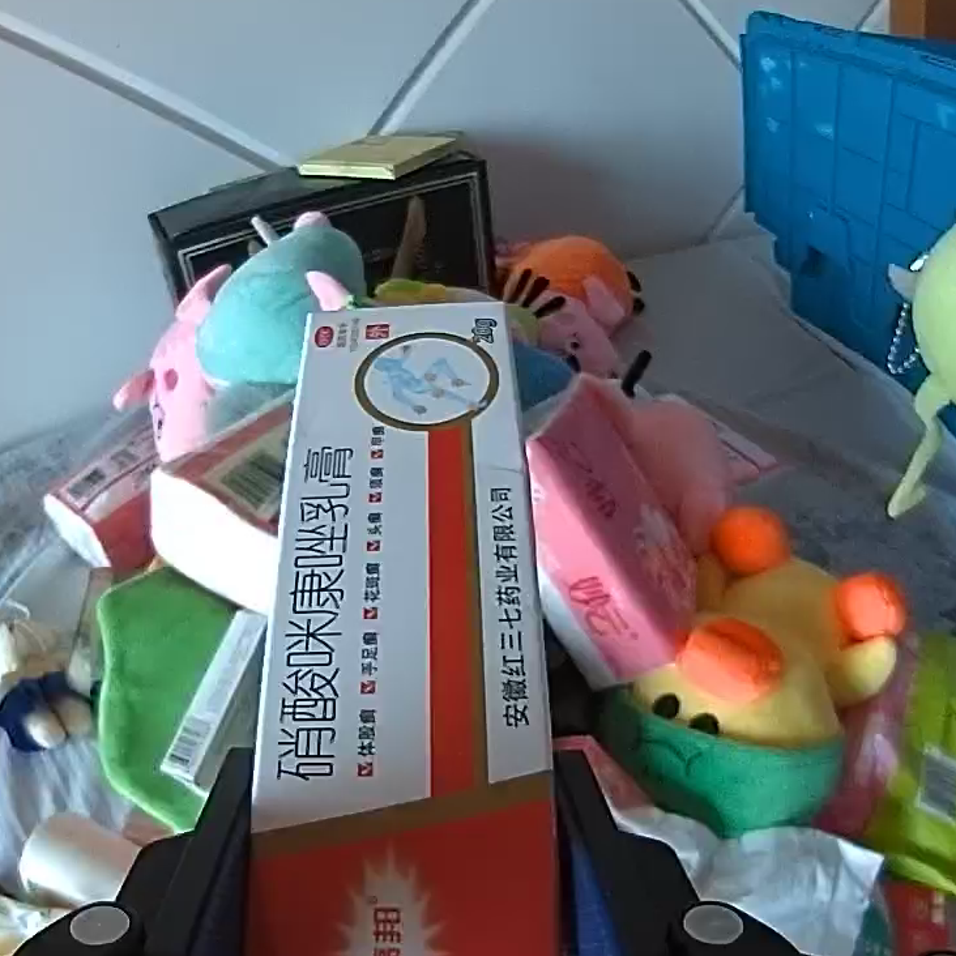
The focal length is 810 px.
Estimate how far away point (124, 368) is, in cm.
74.8
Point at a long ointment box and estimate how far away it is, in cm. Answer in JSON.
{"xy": [413, 662], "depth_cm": 10.7}
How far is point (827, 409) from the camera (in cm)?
59.6
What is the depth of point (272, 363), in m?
0.439
